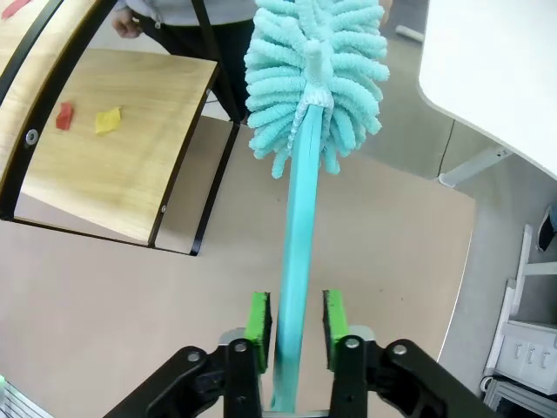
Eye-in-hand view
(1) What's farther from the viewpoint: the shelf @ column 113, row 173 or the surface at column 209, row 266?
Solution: the surface at column 209, row 266
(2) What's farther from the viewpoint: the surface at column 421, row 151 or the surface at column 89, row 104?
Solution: the surface at column 421, row 151
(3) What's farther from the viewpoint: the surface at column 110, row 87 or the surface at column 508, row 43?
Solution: the surface at column 508, row 43
